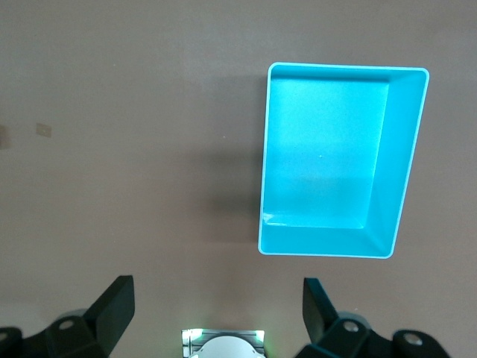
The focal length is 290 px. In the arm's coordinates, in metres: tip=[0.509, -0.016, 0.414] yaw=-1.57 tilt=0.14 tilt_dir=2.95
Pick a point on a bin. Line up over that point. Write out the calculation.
Bin: at (407, 157)
Where the gripper would land: (237, 157)
Offset right in the image ~ 0.279 m
Offset up in the image ~ 0.013 m
Image right, in the arm's axes = (cos(yaw), sin(yaw)) = (cos(-1.57), sin(-1.57)) = (0.001, -1.000)
Image up, in the arm's axes = (-sin(yaw), cos(yaw)) = (1.000, 0.001)
Move = offset right * image right + offset up * image up = 0.279 * (0.001, -1.000) + 0.013 * (1.000, 0.001) = (0.013, -0.279) m
Goal = tip + move = (0.509, -0.016) + (0.013, -0.279) = (0.522, -0.295) m
Length of the move = sqrt(0.013**2 + (-0.279)**2) = 0.279 m
Lined up before moving (within 0.02 m)? 0.279 >= 0.02, so no
